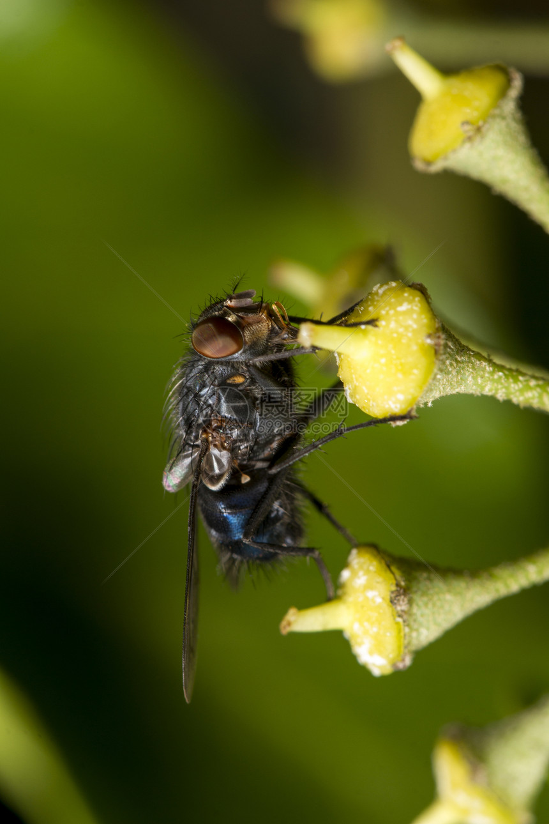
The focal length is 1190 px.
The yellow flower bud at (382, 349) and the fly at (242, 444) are 1 cm apart.
